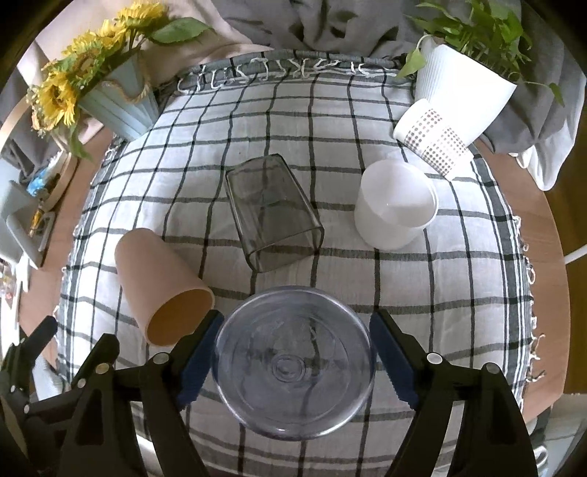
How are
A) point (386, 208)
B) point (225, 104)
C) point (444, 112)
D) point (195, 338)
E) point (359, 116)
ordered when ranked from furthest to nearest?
point (225, 104)
point (359, 116)
point (444, 112)
point (386, 208)
point (195, 338)

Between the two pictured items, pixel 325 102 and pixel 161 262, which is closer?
pixel 161 262

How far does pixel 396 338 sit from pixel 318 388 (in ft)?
0.132

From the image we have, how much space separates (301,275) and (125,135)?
1.414ft

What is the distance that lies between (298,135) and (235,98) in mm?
167

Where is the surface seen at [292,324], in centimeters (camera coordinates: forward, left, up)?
(9.9, 0.2, -3.3)

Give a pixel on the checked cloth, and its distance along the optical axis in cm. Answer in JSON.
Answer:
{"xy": [459, 279], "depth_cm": 19.4}

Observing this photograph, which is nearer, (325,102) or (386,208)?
(386,208)

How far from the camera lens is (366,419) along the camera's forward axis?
0.158m

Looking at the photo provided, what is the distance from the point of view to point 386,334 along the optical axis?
8.9 cm

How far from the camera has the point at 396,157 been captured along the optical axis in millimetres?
249

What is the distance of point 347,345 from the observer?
0.313 ft

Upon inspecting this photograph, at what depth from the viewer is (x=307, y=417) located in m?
0.080

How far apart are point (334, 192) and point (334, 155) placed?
5.6cm

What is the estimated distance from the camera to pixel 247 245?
16.5cm

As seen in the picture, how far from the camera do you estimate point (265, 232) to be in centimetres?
16.7

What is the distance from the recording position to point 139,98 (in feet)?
0.829

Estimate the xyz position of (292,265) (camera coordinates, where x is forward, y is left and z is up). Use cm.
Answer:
(21.4, 0.4, -1.2)
